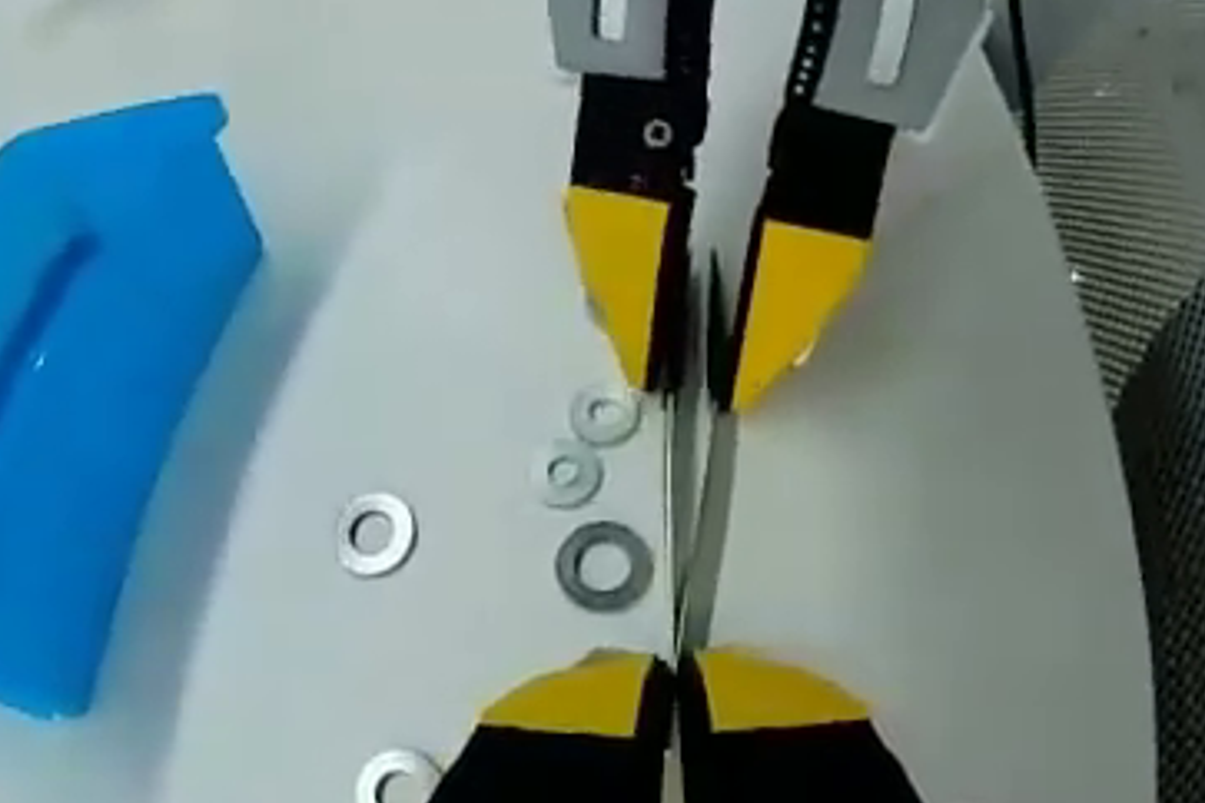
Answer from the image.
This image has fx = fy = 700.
would the small washer at column 592, row 535 be more than 0.9cm across Answer: Yep
